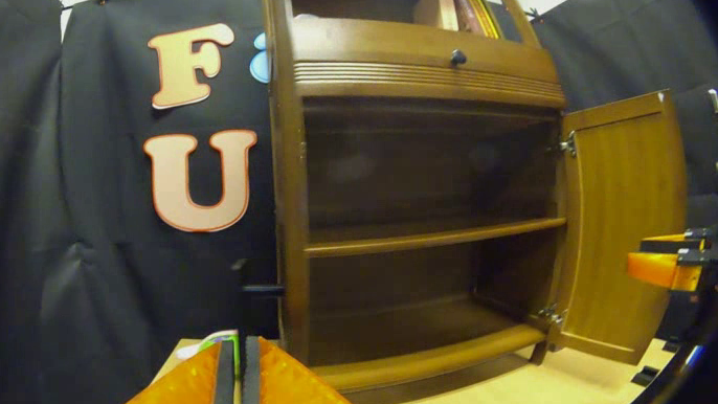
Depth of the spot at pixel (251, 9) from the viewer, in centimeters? 93.5 cm.
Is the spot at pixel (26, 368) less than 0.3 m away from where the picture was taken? Nope.
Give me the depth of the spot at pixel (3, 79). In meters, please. 0.403 m.
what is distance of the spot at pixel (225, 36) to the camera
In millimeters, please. 883 mm.
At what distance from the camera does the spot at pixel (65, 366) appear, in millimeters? 545 mm.
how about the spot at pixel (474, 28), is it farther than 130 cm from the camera Nope.
